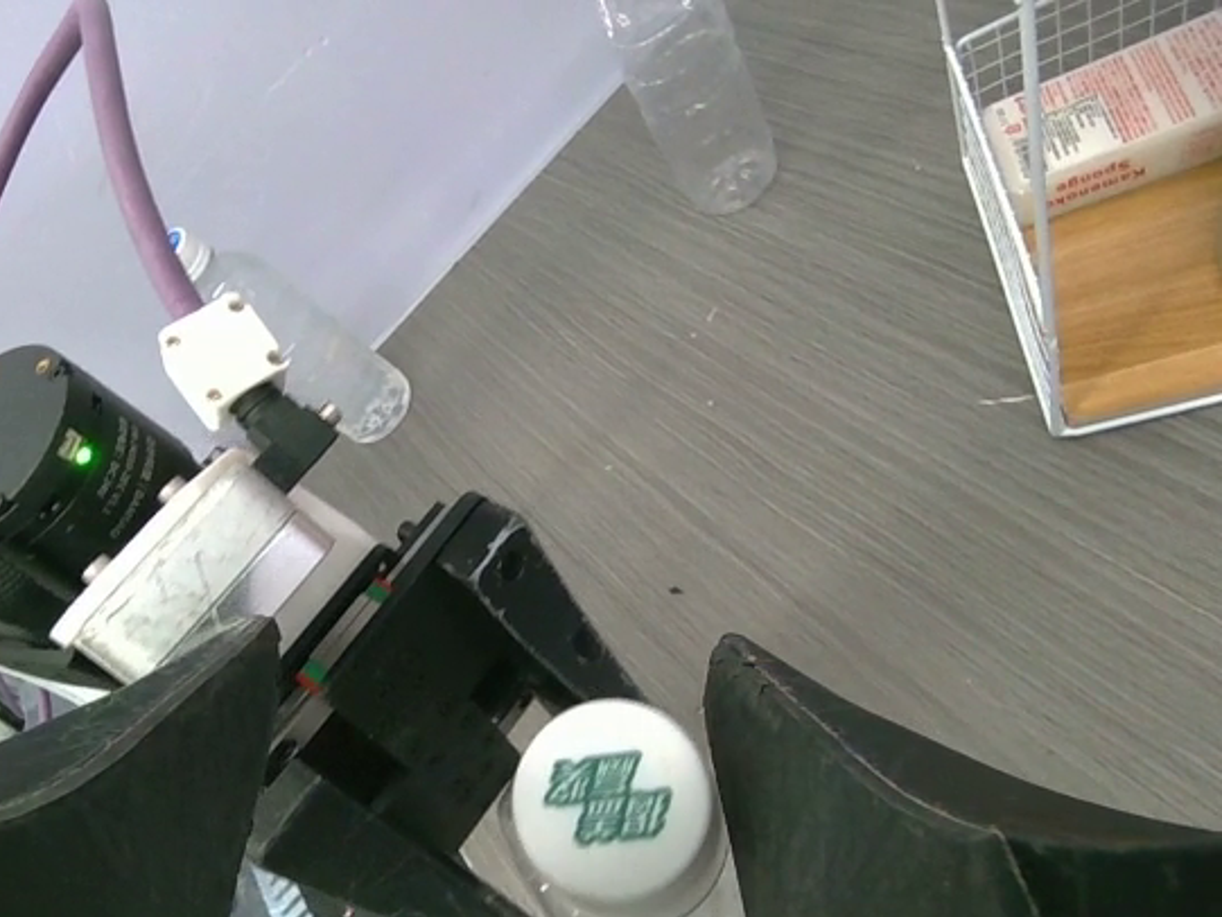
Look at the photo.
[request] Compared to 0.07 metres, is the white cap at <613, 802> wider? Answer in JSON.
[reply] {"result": false}
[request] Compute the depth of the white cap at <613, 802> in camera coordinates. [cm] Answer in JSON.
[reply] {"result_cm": 12.3}
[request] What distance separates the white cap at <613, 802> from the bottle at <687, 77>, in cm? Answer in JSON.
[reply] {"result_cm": 48.9}
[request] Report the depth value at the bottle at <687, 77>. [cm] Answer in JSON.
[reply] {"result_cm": 49.9}
